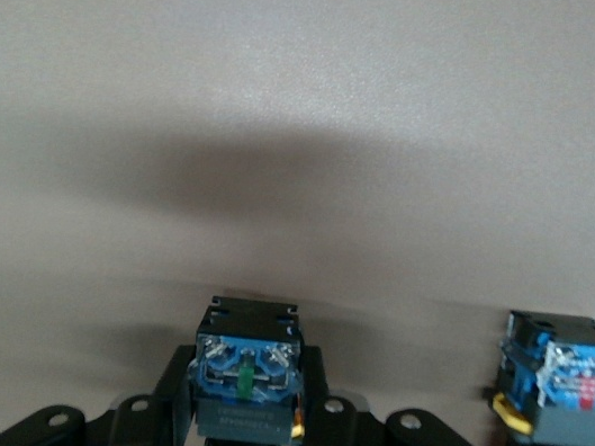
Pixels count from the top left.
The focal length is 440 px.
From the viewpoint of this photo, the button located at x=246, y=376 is 14.1 centimetres away.
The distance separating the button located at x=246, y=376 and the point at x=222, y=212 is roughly 6.1 centimetres.
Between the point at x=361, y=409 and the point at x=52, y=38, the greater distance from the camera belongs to the point at x=361, y=409.
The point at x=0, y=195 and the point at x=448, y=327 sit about 18.5 centimetres from each other.
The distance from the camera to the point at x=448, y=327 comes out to 17.9 centimetres.
